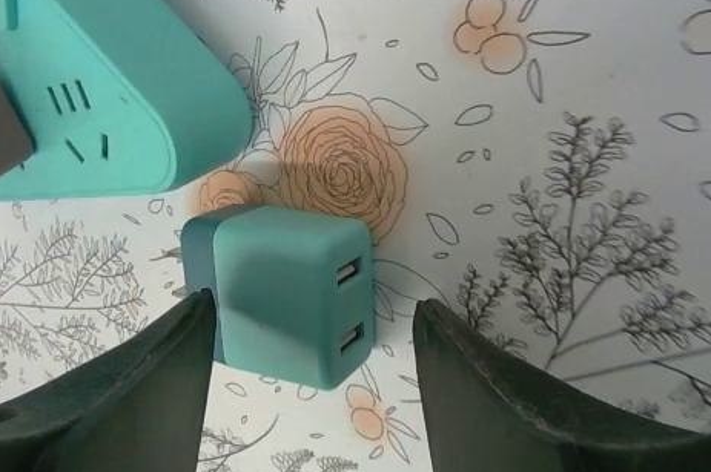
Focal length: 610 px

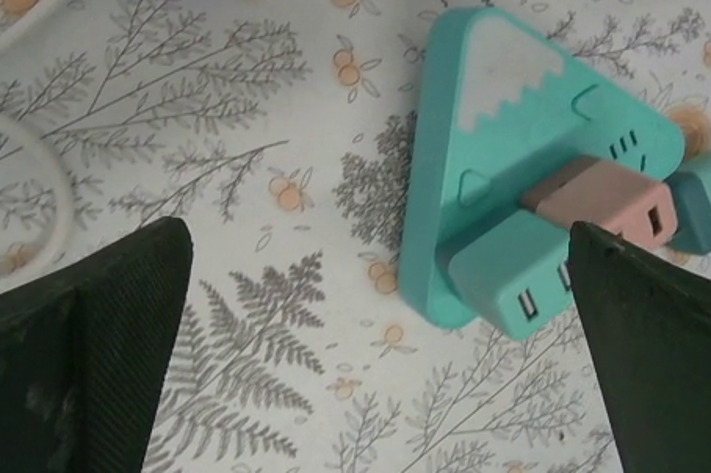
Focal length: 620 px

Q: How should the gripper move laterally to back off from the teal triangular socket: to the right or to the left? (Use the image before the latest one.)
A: right
